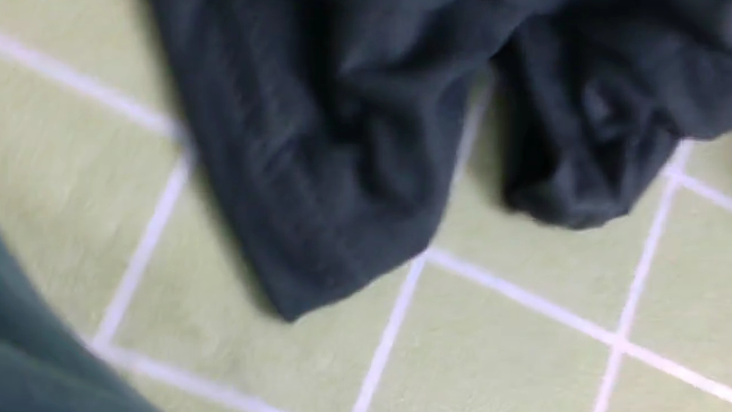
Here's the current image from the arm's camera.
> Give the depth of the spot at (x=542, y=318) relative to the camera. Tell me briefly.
The camera depth at the spot at (x=542, y=318) is 20.3 cm.
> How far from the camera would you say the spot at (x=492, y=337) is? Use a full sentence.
The distance between the lens and the spot at (x=492, y=337) is 19.8 cm.
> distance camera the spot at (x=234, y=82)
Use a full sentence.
From the viewpoint of this photo, the spot at (x=234, y=82) is 18.4 cm away.
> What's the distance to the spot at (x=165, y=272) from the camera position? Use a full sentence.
From the viewpoint of this photo, the spot at (x=165, y=272) is 18.2 cm away.
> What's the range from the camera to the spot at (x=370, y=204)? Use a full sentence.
The distance from the camera to the spot at (x=370, y=204) comes out to 18.6 cm.
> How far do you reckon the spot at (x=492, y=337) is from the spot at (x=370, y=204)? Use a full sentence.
The real-world distance between the spot at (x=492, y=337) and the spot at (x=370, y=204) is approximately 3.7 cm.
